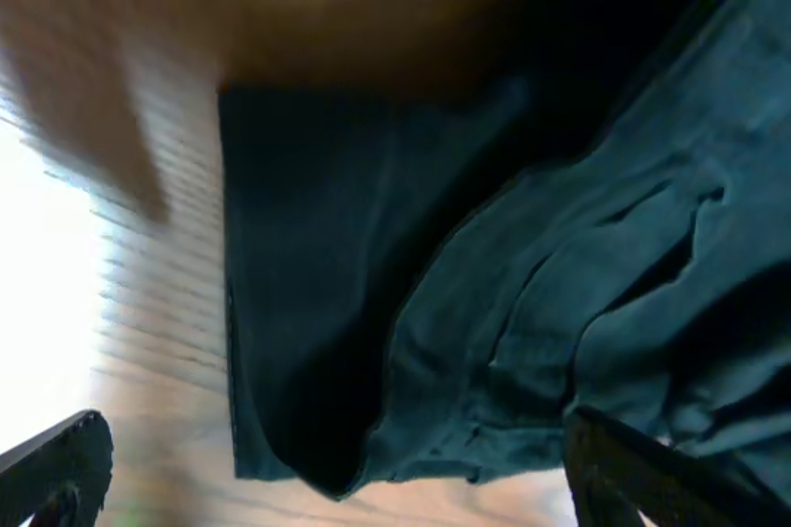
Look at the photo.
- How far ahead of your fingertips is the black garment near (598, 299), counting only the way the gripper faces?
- about 3.3 inches
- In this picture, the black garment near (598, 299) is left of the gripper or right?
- right
